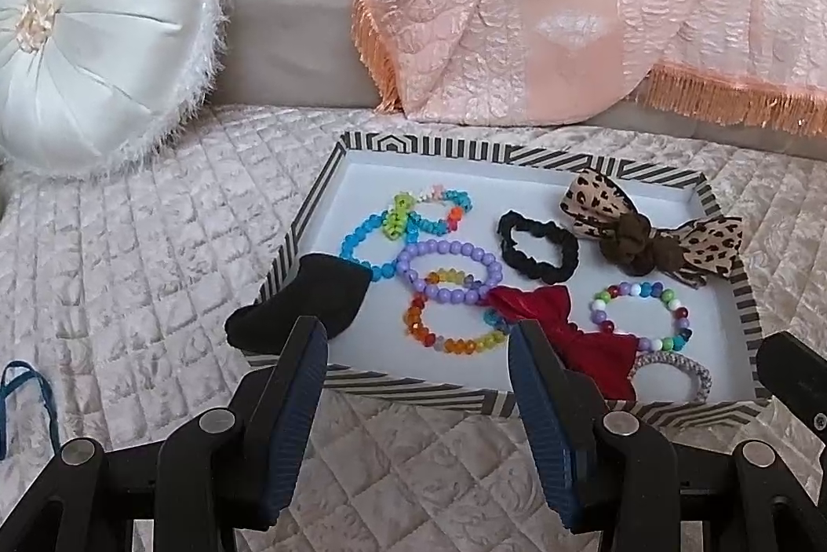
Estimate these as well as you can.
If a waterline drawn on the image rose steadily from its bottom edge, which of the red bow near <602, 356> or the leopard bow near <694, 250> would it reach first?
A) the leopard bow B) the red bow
B) the red bow
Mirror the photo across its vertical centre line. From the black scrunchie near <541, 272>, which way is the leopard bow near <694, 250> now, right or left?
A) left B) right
A) left
